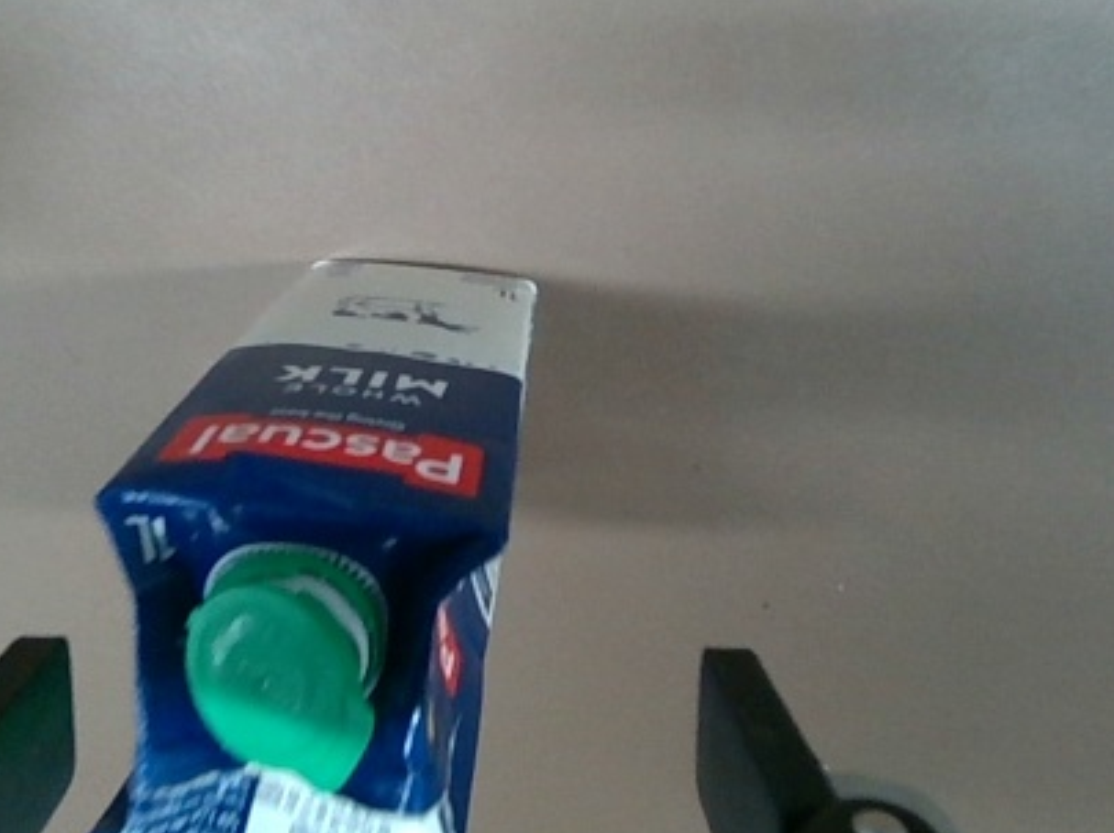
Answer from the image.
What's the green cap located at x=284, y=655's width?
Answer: Approx. 0.029 metres
